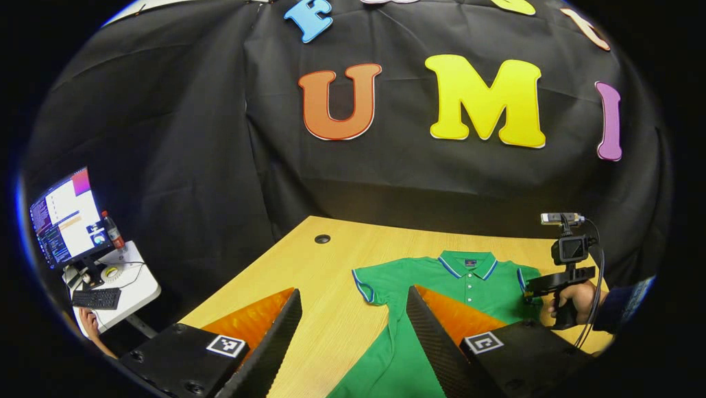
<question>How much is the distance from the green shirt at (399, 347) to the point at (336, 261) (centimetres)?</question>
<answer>32.0</answer>
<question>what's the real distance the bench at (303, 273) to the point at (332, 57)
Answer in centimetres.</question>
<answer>77.3</answer>
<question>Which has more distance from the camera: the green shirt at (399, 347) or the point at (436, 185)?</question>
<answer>point at (436, 185)</answer>
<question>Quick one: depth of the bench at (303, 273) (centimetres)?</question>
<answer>52.4</answer>
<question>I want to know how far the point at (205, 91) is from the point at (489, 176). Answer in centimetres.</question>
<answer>103.1</answer>
